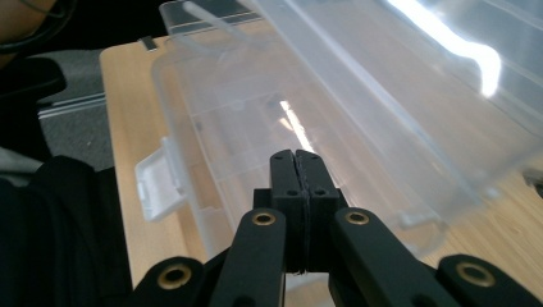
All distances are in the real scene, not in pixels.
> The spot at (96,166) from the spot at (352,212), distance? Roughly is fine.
They're about 1321 millimetres apart.
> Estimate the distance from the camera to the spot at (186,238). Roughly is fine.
Approximately 311 millimetres.
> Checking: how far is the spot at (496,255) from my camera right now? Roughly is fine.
Close to 310 millimetres.
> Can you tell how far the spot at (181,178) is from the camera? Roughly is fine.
243 millimetres, roughly.
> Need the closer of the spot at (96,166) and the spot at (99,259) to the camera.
The closer one is the spot at (99,259).
